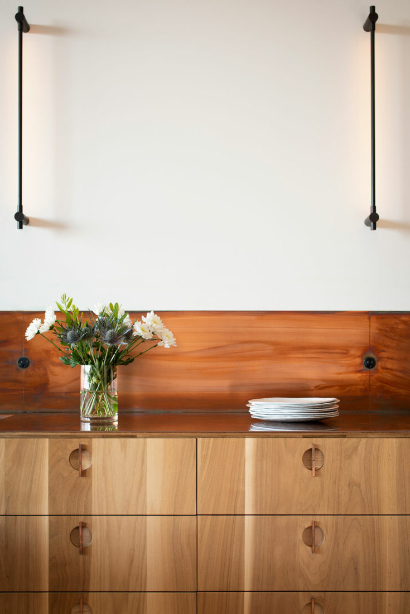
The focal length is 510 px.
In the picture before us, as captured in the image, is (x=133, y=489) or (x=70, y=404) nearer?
(x=133, y=489)

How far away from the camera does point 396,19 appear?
185cm

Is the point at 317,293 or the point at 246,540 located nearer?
the point at 246,540

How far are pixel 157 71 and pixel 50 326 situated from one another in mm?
983

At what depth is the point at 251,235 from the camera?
181 centimetres

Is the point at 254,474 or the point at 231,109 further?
the point at 231,109

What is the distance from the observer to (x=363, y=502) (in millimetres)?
1345

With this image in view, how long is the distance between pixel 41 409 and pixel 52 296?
0.39 m

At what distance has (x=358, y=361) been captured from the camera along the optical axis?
1806 mm

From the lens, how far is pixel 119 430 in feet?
4.44

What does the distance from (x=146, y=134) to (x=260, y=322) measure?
77cm

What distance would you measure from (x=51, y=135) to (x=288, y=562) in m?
1.55

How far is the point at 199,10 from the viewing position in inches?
71.8

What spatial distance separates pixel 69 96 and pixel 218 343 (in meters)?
1.02

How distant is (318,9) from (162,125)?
2.30 feet

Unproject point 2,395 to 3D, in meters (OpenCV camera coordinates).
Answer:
(-0.71, 0.31, 1.78)

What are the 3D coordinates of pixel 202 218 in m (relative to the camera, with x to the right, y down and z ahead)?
(-0.01, -0.31, 1.81)

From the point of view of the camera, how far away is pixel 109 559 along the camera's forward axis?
4.31ft

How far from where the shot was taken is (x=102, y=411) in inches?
60.1

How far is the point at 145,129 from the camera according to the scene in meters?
1.81

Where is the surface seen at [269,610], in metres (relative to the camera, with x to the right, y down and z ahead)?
(0.16, 0.78, 1.32)
